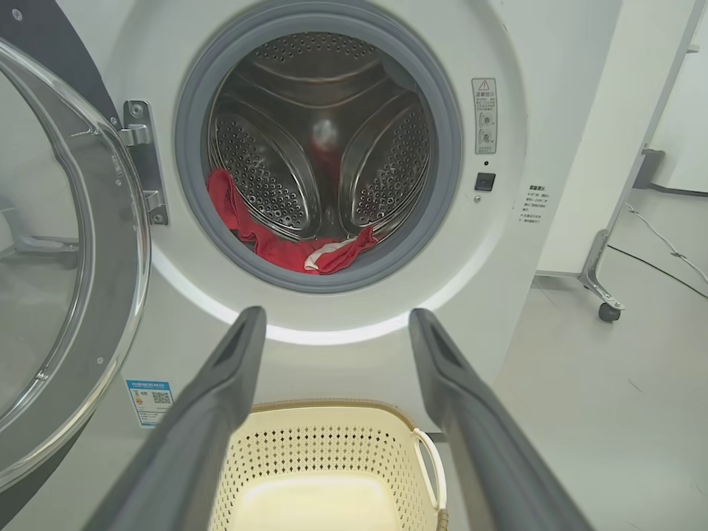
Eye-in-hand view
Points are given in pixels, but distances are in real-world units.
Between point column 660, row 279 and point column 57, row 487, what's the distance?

approx 180.5 centimetres

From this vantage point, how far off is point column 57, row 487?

Roughly 43.8 centimetres from the viewpoint.

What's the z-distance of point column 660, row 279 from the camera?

The depth is 133.7 centimetres.

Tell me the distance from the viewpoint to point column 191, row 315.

48.1 centimetres from the camera.

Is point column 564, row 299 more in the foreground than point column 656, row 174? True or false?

True.

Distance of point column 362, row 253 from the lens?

Maybe 47.0 centimetres.

